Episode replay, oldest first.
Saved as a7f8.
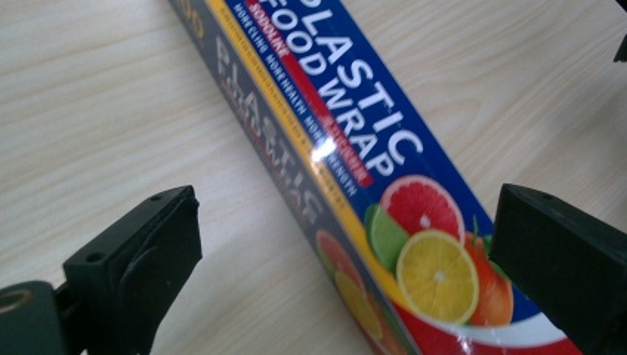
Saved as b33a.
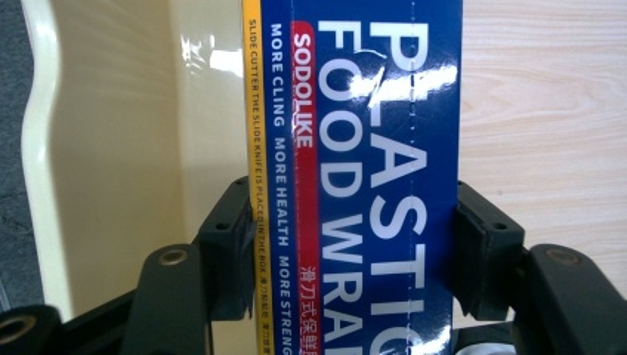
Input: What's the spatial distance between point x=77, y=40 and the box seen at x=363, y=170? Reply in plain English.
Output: Best guess: 15.1 cm.
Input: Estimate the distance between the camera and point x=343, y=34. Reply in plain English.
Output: It's about 7.7 cm away.
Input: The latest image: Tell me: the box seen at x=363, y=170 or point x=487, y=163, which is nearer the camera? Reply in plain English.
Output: The box seen at x=363, y=170.
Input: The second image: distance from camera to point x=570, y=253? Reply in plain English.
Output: Roughly 6.8 cm.
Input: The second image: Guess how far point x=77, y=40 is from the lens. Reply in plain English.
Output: 14.7 cm from the camera.
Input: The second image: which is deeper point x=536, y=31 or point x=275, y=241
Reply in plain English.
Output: Point x=536, y=31, by depth.
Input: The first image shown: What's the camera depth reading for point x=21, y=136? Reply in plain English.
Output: Its depth is about 14.1 cm.
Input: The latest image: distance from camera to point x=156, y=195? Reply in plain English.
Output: Looks like 22.8 cm.
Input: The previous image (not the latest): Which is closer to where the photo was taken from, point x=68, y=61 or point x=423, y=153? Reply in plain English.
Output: The nearer one is point x=423, y=153.
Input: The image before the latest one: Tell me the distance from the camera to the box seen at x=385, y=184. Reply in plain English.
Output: 11.2 cm or so.
